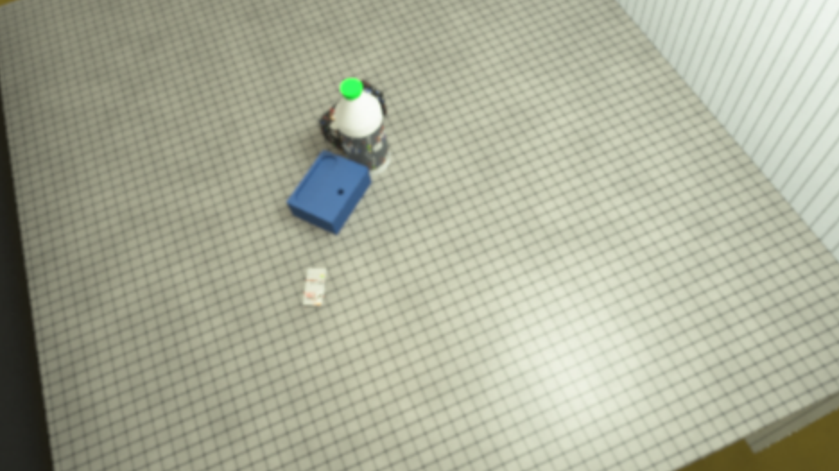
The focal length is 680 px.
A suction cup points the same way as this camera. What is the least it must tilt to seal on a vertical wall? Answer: 62 degrees
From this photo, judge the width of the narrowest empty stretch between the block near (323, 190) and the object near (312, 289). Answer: 61 millimetres
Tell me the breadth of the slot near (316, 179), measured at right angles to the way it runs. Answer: 30 millimetres
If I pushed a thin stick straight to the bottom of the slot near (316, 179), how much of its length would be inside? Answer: 7 millimetres
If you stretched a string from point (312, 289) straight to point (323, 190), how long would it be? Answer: 156 millimetres
